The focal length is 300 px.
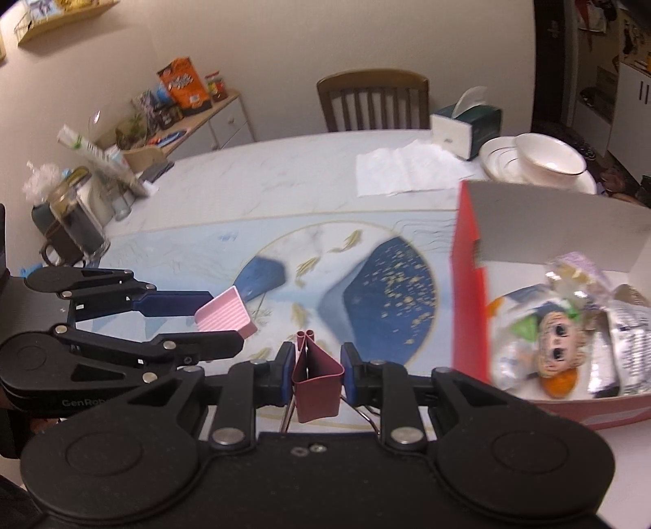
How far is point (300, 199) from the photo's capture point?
1.557 ft

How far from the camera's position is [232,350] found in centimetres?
16.4

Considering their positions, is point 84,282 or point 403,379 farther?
point 84,282

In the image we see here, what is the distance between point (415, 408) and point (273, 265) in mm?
334

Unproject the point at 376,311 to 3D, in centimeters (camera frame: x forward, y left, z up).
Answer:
(31.0, -5.9, -3.5)

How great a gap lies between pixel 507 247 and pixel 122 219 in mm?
754

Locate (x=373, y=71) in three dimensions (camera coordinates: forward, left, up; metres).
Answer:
(0.951, -0.209, 0.790)

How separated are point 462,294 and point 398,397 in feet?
0.666

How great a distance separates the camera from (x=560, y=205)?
9.15 inches

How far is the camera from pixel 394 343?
0.282 metres

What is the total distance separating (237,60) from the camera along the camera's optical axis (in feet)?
3.330

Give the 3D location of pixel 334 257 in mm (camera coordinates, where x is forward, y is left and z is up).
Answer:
(373, -19, 25)

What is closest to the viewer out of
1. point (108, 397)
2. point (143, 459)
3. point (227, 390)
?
point (143, 459)

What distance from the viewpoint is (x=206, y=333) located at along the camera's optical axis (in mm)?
155

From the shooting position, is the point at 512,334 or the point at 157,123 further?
the point at 157,123

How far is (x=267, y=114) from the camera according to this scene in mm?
1210

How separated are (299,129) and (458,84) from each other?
72.6 centimetres

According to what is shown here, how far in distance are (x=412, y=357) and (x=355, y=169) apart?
1.155 ft

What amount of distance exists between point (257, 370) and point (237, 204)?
1.505 ft

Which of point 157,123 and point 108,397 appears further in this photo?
point 157,123

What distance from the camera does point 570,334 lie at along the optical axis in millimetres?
177

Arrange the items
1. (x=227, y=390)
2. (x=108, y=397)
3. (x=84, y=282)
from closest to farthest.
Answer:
(x=227, y=390) → (x=108, y=397) → (x=84, y=282)

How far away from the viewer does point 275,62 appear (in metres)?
1.011
